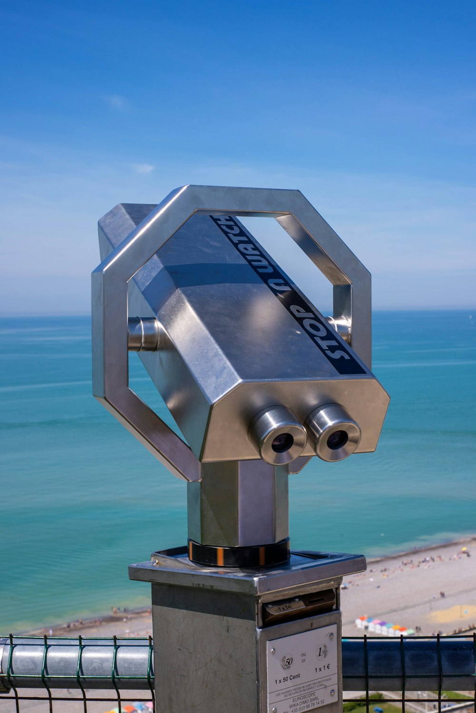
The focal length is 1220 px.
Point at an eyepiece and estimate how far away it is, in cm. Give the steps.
Location: (277, 435)
Edge pixels: (262, 410), (293, 459)
Apparent size = sqrt((293 - 262)**2 + (459 - 410)**2) = 58 px
True size ~ 6.4 cm
Distance from the camera = focal length * true size / apparent size = 1220 * 6.4 / 58 = 134.6 cm
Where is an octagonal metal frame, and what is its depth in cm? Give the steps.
Location: (147, 247)
Edge pixels: (94, 378), (321, 217)
Apparent size = sqrt((321 - 94)**2 + (378 - 217)**2) = 278 px
True size ~ 33.2 cm
Distance from the camera = focal length * true size / apparent size = 1220 * 33.2 / 278 = 145.7 cm
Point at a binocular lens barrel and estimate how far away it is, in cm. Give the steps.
Location: (332, 432)
Edge pixels: (318, 407), (346, 457)
Apparent size = sqrt((346 - 318)**2 + (457 - 407)**2) = 57 px
True size ~ 6.4 cm
Distance from the camera = focal length * true size / apparent size = 1220 * 6.4 / 57 = 137.0 cm
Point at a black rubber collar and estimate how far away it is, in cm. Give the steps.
Location: (239, 555)
Edge pixels: (188, 555), (289, 554)
Apparent size = sqrt((289 - 188)**2 + (555 - 554)**2) = 101 px
True size ~ 12.2 cm
Distance from the camera = focal length * true size / apparent size = 1220 * 12.2 / 101 = 147.4 cm
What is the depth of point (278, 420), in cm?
133.1
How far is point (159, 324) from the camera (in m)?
1.491
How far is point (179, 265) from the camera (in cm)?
155.9
